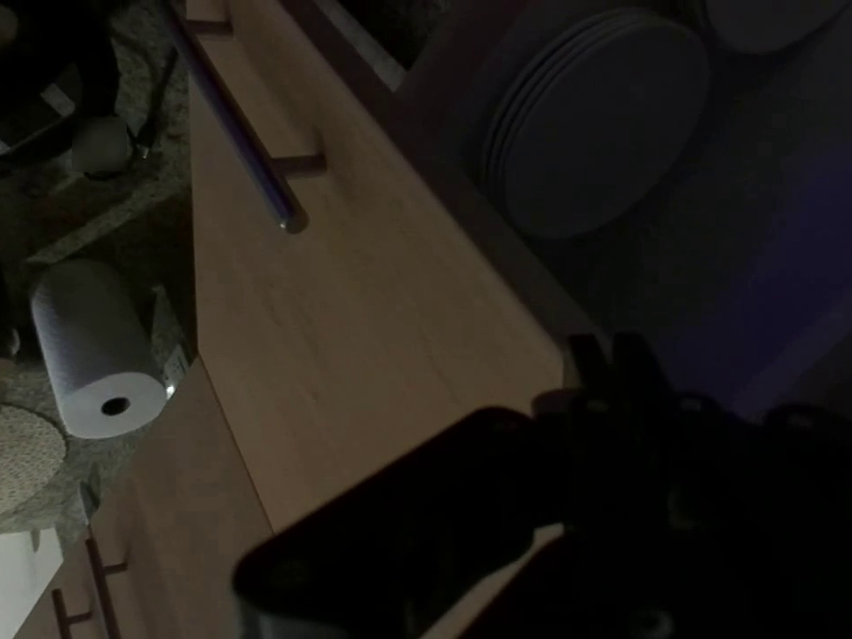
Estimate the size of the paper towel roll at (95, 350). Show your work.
True span ≈ 30.9 cm
Endpoints: (66, 262), (123, 433)
Apparent span = √((123 - 66)² + (433 - 262)²) = 180 px
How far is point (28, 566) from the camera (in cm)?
149.9
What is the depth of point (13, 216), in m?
1.005
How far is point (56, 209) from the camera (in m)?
1.032
